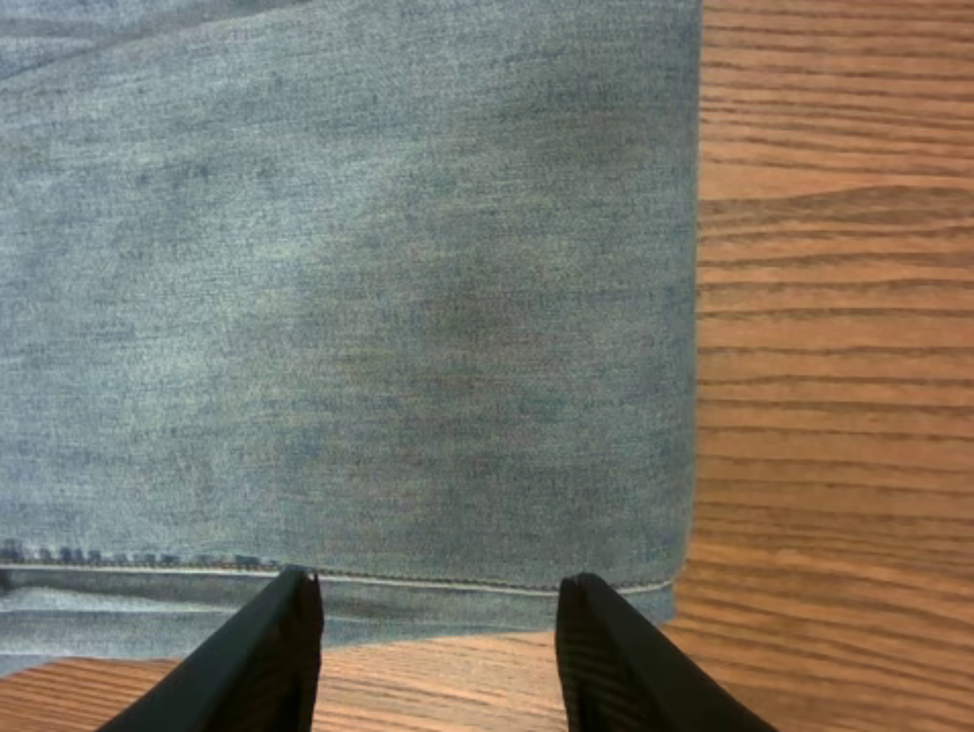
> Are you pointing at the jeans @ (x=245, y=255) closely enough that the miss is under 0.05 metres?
no
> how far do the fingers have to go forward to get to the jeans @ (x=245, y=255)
5.6 inches.
